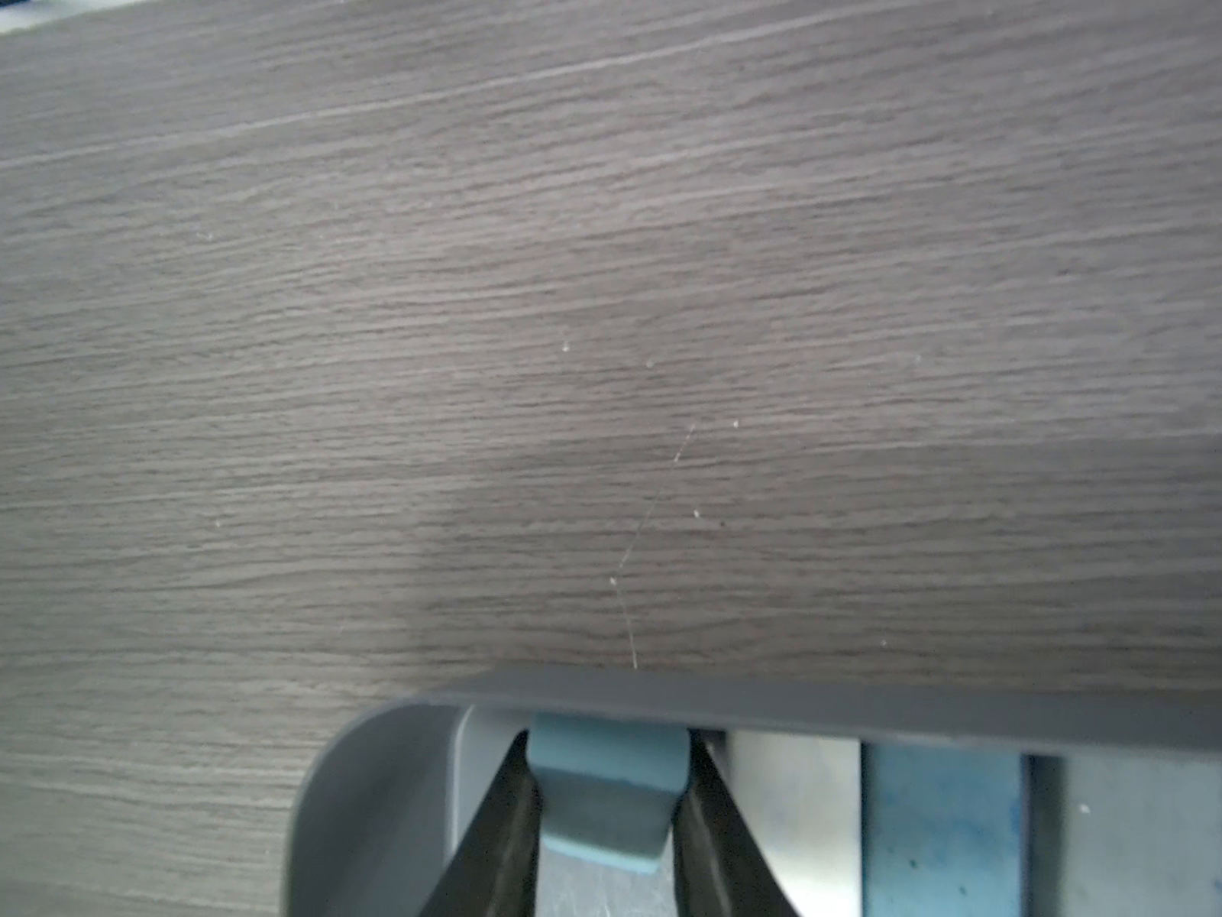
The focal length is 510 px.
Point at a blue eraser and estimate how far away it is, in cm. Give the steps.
Pixel: (603, 806)
Opposite edges: (538, 788), (677, 801)
Size in the image = sqrt((677 - 538)**2 + (801 - 788)**2) = 140 px
Actual size ~ 2.1 cm
Depth = focal length * actual size / size in the image = 510 * 2.1 / 140 = 7.7 cm
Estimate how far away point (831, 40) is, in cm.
11.8
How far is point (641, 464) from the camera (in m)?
0.119
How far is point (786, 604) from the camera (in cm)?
11.1
